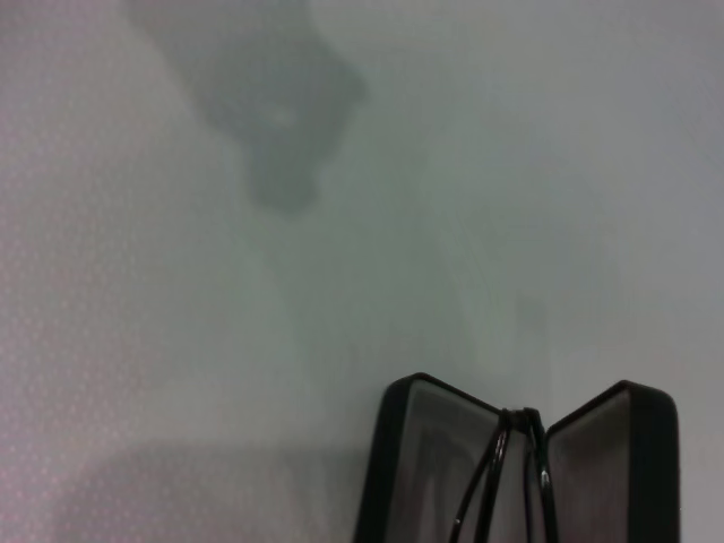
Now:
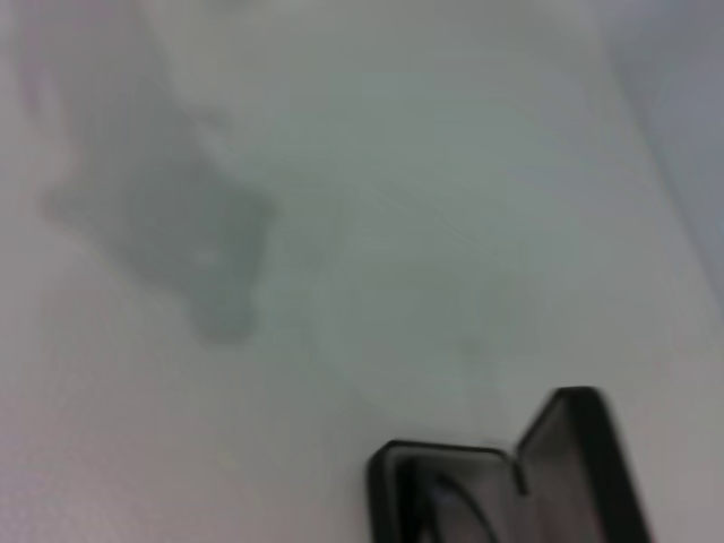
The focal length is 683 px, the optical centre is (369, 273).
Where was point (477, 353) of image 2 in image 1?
[526, 330]
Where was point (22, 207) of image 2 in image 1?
out of view
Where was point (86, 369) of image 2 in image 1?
[107, 201]
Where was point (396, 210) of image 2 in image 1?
[491, 148]
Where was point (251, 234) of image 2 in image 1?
[330, 119]
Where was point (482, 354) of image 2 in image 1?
[531, 333]
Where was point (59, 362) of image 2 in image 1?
[80, 184]
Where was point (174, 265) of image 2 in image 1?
[237, 123]
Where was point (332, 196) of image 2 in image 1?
[428, 108]
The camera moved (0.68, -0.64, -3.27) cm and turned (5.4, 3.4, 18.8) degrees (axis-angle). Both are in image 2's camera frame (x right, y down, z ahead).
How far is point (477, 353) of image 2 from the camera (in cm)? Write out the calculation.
Match in image 1: (526, 330)
Lens distortion: small
Corrected for the turn = (526, 330) rotated by (-5.4, -3.4, -18.8) degrees = (506, 346)
Shift in x = 506 - 477 = 29 px
Pixels from centre = 506 - 369 = 137 px
Depth = (focal length * move right - pixels from centre * move ahead) / shift = (683 * 0.68 - 137 * (-3.27)) / 29 = (464.44 - (-447.99)) / 29 = 912.43 / 29 = 31.5 cm
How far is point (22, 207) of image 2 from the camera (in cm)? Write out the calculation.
Match in image 1: out of view, so can't triangulate
Depth by eye: about 23.1 cm
